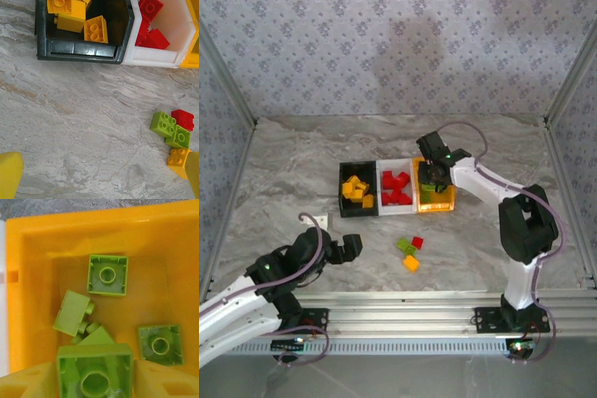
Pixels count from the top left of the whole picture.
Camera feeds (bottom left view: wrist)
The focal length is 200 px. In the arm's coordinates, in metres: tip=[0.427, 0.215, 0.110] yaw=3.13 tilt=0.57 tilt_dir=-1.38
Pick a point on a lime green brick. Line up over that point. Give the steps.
Lime green brick: at (94, 376)
Spot straight below the gripper: (94, 370)
Offset right in the picture ≈ 0.000 m
Offset up in the picture ≈ -0.002 m
Picture right, in the arm's axes = (cos(yaw), sin(yaw)) = (cos(3.13), sin(3.13)) = (-1.000, 0.012)
Picture up, in the arm's axes = (-sin(yaw), cos(yaw)) = (-0.012, -1.000)
Move = offset right · picture right + offset up · picture up = 0.000 · (-1.000, 0.012) + (-0.002) · (-0.012, -1.000) = (0.000, 0.002) m
New position = tip + move = (0.427, 0.215) + (0.000, 0.002) = (0.427, 0.217) m
Length of the move = √(0.000² + 0.002²) = 0.002 m
Lined up before the move (within 0.02 m)? 0.002 < 0.02, so yes
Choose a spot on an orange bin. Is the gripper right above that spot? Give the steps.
Orange bin: at (107, 222)
Spot straight below the gripper: (94, 370)
Offset right in the picture ≈ 0.007 m
Offset up in the picture ≈ 0.078 m
Picture right, in the arm's axes = (cos(yaw), sin(yaw)) = (cos(3.13), sin(3.13)) = (-1.000, 0.012)
Picture up, in the arm's axes = (-sin(yaw), cos(yaw)) = (-0.012, -1.000)
Move = offset right · picture right + offset up · picture up = 0.007 · (-1.000, 0.012) + 0.078 · (-0.012, -1.000) = (-0.008, -0.078) m
New position = tip + move = (0.427, 0.215) + (-0.008, -0.078) = (0.419, 0.137) m
Length of the move = √((-0.008)² + (-0.078)²) = 0.078 m
Lined up (within 0.02 m)? 0.078 ≥ 0.02, so no
